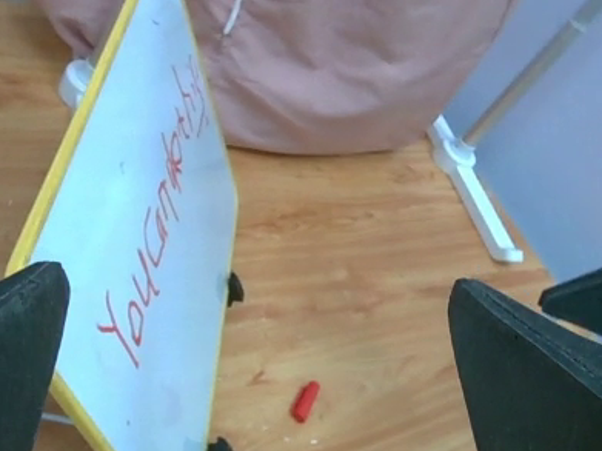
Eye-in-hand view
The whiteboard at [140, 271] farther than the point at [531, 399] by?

282 millimetres

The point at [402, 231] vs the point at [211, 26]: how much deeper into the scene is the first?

189 millimetres

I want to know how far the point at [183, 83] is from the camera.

510 millimetres

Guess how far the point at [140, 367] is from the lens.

378 millimetres

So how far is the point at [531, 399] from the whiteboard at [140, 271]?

311 millimetres

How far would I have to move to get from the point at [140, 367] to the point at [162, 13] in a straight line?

250 millimetres

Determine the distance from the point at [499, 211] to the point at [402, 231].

216 millimetres

